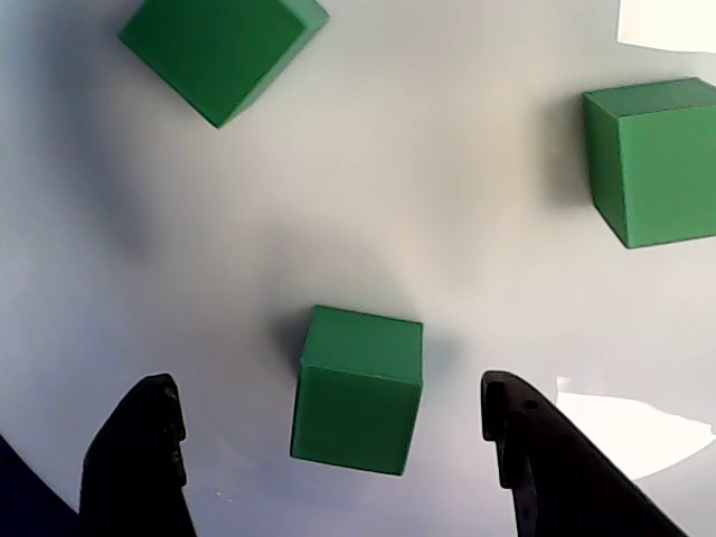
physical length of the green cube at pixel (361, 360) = 27 mm
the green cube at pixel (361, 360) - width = 19 mm
